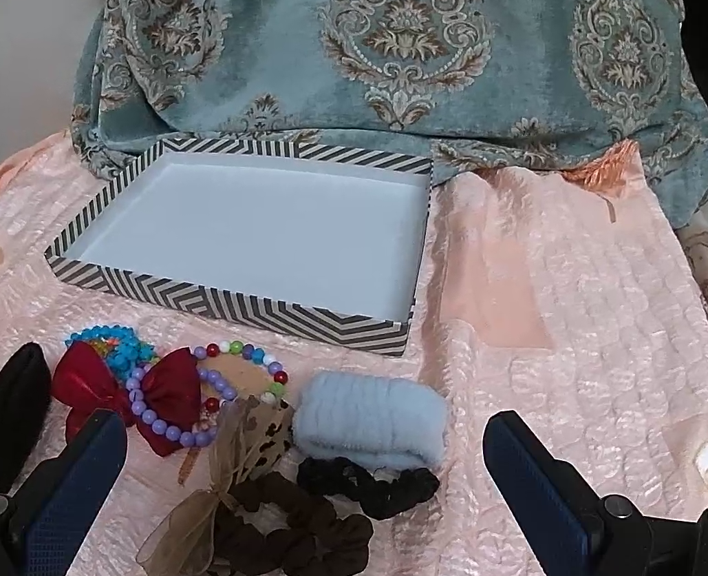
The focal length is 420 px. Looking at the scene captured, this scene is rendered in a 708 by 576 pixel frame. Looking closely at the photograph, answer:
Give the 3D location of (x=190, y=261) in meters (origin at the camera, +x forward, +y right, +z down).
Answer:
(0.357, -0.144, -0.024)

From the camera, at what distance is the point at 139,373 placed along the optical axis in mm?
244

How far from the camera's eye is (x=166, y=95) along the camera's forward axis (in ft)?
1.605

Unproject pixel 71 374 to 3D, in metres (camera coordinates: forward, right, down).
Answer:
(0.231, -0.185, 0.058)

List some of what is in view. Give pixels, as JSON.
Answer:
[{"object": "lilac bead bracelet", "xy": [164, 429]}, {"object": "multicoloured bead bracelet", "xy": [250, 357]}]

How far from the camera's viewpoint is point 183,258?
360 mm

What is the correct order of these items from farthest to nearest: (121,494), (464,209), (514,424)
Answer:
1. (464,209)
2. (121,494)
3. (514,424)

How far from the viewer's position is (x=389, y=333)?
27.1cm

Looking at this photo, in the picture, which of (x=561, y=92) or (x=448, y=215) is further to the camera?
(x=561, y=92)

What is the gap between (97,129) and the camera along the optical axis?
49.3 centimetres

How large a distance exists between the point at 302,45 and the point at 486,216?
0.983 feet

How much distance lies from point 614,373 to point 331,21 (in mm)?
474

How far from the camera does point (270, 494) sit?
0.653ft

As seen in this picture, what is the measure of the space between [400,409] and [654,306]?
0.290 meters

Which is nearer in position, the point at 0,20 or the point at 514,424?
the point at 514,424

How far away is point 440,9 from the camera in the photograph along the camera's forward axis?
1.391ft

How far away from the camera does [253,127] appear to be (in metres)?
0.498

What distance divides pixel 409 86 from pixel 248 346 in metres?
0.368
